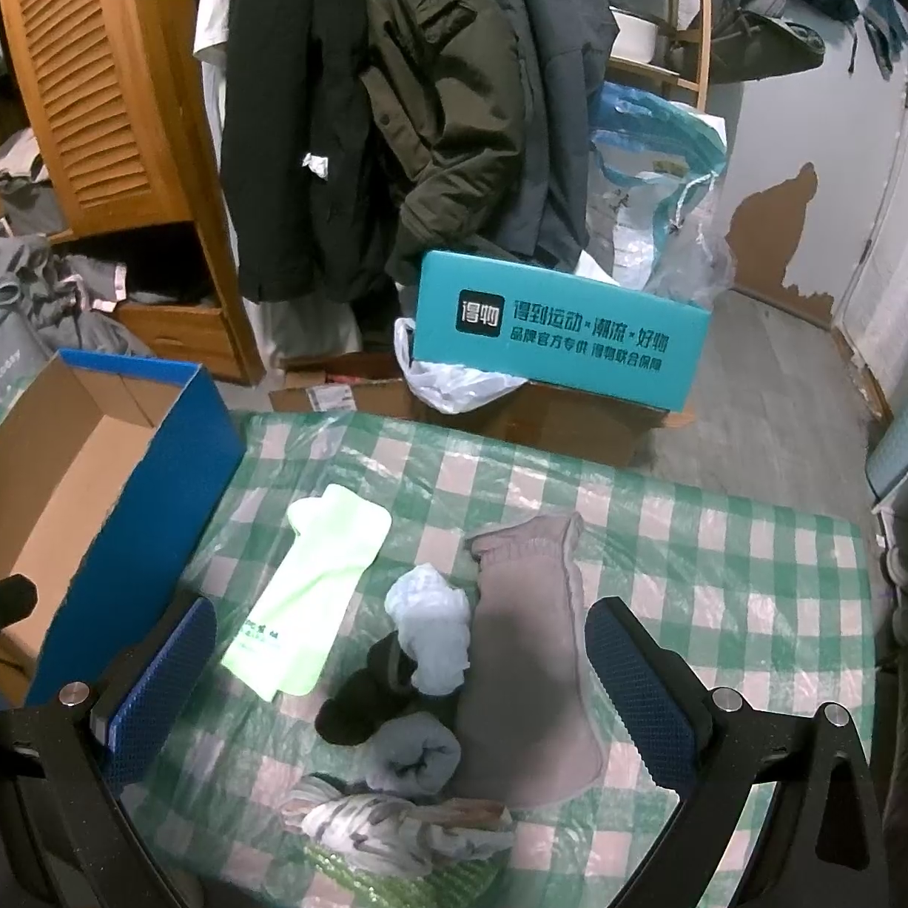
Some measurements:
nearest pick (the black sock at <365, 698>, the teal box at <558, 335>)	the black sock
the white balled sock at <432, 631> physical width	4.8cm
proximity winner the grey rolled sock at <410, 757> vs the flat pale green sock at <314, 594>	the grey rolled sock
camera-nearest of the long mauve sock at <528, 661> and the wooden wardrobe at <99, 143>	the long mauve sock
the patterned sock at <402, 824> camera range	17.9cm
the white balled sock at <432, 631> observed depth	26.4cm
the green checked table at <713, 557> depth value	32.0cm
